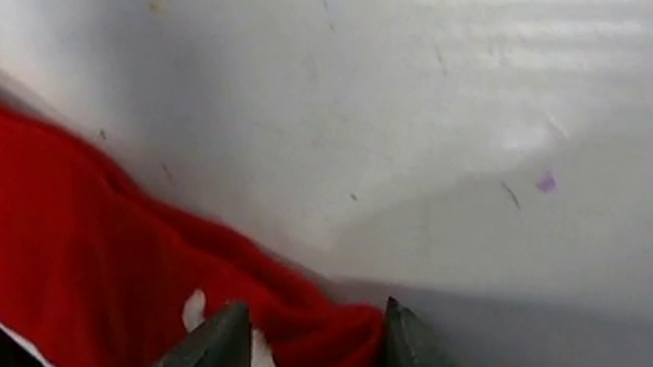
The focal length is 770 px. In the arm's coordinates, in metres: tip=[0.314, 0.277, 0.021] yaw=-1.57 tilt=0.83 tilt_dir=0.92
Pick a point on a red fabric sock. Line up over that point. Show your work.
Red fabric sock: at (85, 263)
Where the gripper would land: (336, 313)
Offset right in the picture ≈ -0.084 m
Offset up in the picture ≈ -0.014 m, ignoring height (the point only appears above the landing spot because of the viewpoint)
Picture right, in the arm's axes = (cos(yaw), sin(yaw)) = (cos(-1.57), sin(-1.57)) = (0.001, -1.000)
Picture up, in the arm's axes = (-sin(yaw), cos(yaw)) = (1.000, 0.001)
Move = offset right * picture right + offset up * picture up = -0.084 * (0.001, -1.000) + (-0.014) * (1.000, 0.001) = (-0.014, 0.084) m
Target = tip + move = (0.314, 0.277) + (-0.014, 0.084) = (0.300, 0.361) m
Distance to move = sqrt((-0.014)^2 + 0.084^2) = 0.085 m
Lined up already (within 0.02 m)? 0.085 >= 0.02, so no
